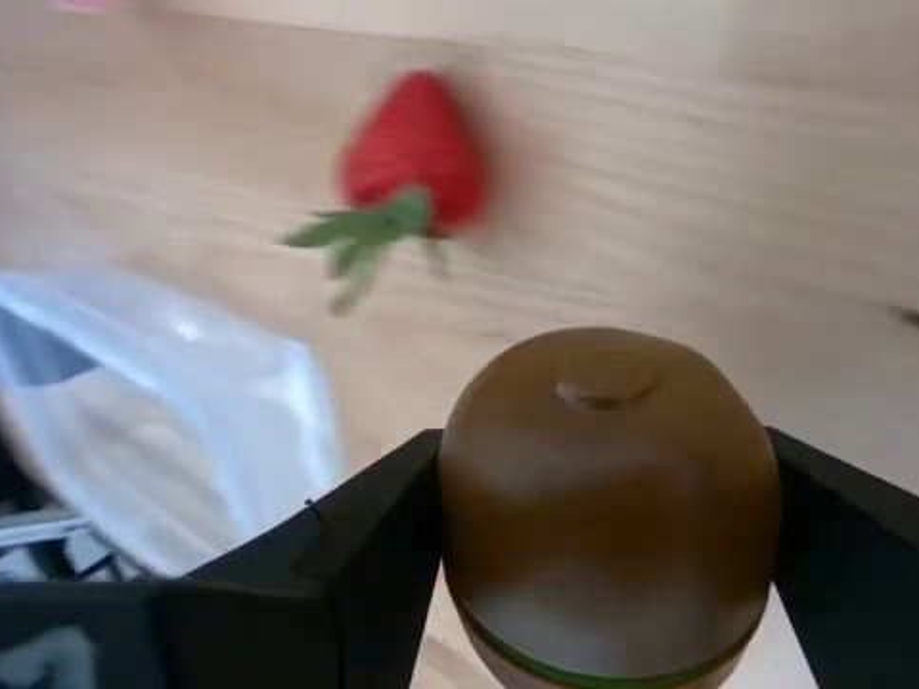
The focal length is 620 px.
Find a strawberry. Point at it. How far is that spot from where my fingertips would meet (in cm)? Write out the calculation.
Where the fingertips would meet: pixel (597, 452), depth ≈ 10.9 cm
Strawberry: pixel (412, 180), depth ≈ 12.9 cm
Ahead = object depth − fingertip depth = 12.9 − 10.9 = 2.0 cm
Right of the fingertips ≈ -3.6 cm
Down from the fingertips ≈ -5.3 cm
Total distance = √(ahead² + right² + down²) = √(2.0² + (-3.6)² + (-5.3)²) = 6.7 cm
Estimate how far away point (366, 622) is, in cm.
6.7
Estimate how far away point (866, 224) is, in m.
0.107
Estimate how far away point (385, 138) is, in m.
0.131
